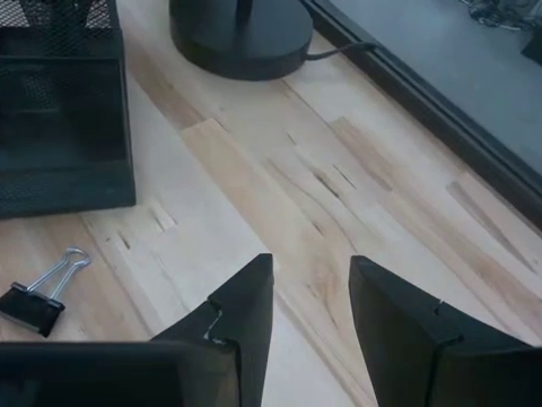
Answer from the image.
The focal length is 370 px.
Looking at the spot at pixel x=509, y=147 and the spot at pixel x=89, y=382, the one further back is the spot at pixel x=509, y=147.
Seen from the camera, the spot at pixel x=110, y=240 lies at a depth of 25 cm.
The distance between the lens and the spot at pixel x=351, y=360 is 24 cm.
From the lens, the spot at pixel x=16, y=200 is about 24 cm away.
The spot at pixel x=403, y=18 lies at roughly 223 cm from the camera.
The distance between the lens and the spot at pixel x=105, y=148 is 29 cm.
Measured in 3D, the distance from the spot at pixel x=89, y=382 to the spot at pixel x=105, y=148 is 29 cm.
Straight-line distance, the spot at pixel x=110, y=240 to the spot at pixel x=509, y=147: 196 cm.
